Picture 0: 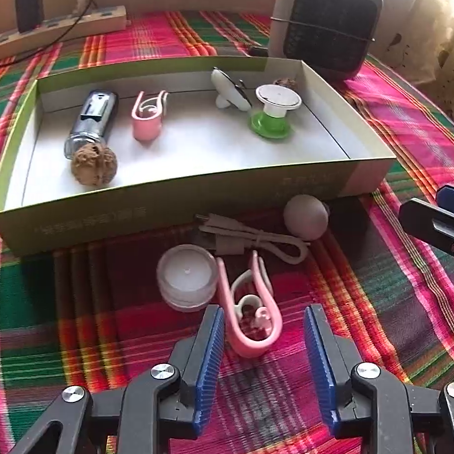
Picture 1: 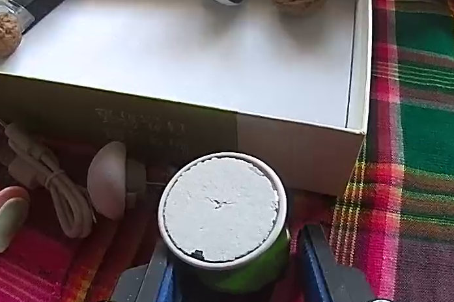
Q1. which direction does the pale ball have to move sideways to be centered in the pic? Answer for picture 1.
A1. right

